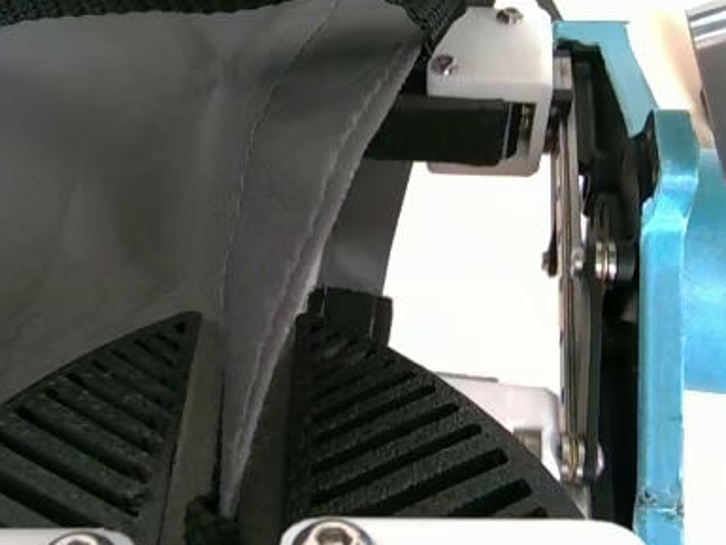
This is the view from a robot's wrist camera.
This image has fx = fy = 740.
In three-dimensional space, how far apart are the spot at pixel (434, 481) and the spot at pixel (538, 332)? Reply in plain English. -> Going straight from the spot at pixel (434, 481) to the spot at pixel (538, 332) covers 36.7 cm.
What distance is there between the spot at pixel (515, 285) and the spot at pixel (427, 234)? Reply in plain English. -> Between the spot at pixel (515, 285) and the spot at pixel (427, 234), the distance is 6.3 cm.
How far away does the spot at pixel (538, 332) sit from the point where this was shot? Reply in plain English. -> The camera is separated from the spot at pixel (538, 332) by 43.8 cm.
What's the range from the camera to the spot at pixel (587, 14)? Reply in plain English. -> The spot at pixel (587, 14) sits 56.4 cm from the camera.
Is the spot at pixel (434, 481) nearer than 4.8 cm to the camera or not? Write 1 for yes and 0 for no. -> 0
